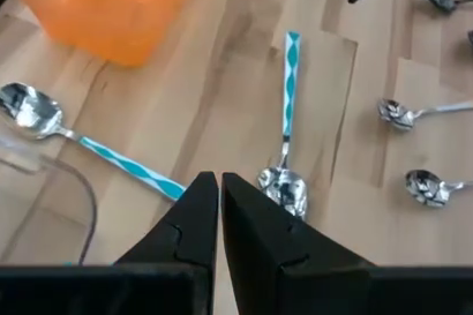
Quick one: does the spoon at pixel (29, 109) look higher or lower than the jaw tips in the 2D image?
higher
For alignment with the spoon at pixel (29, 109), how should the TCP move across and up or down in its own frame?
0.140 m left, 0.039 m down
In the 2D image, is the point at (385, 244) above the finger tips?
no
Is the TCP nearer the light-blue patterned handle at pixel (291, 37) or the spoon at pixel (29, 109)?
the spoon
